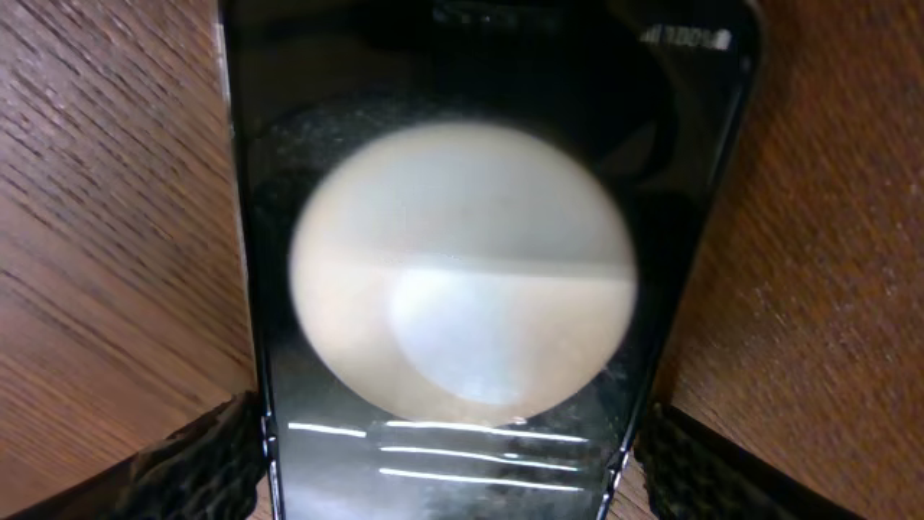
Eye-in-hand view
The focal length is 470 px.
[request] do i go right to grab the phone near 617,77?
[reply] Yes
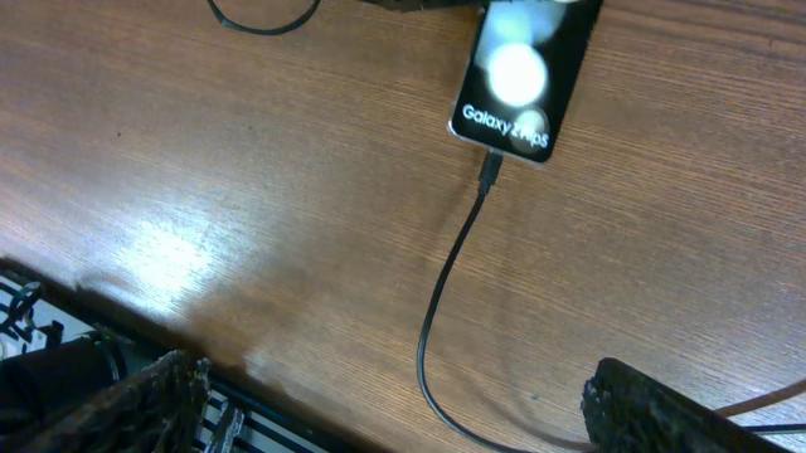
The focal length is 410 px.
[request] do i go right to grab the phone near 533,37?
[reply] Yes
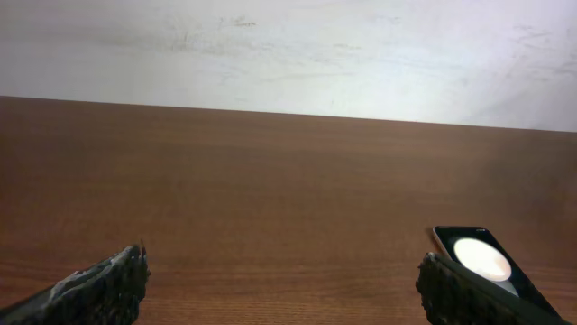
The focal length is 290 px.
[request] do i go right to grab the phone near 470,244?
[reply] Yes
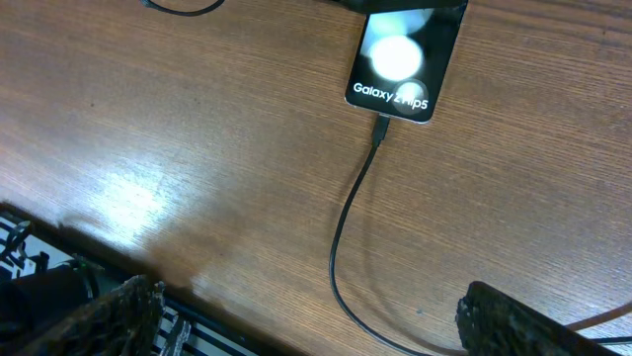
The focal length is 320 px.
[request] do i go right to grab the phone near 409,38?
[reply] Yes
